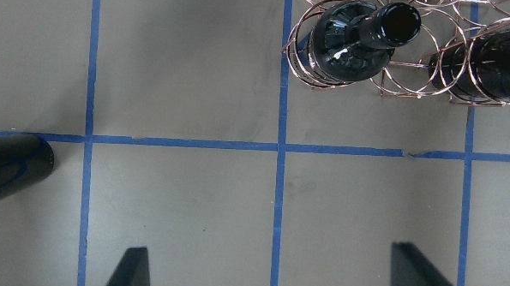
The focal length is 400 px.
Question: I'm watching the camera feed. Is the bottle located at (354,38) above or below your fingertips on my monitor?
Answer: above

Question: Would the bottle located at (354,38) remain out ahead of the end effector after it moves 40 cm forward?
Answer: no

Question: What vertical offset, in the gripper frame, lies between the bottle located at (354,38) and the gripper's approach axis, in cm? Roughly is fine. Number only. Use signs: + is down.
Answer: -10

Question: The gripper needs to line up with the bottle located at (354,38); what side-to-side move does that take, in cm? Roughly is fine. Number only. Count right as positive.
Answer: +8

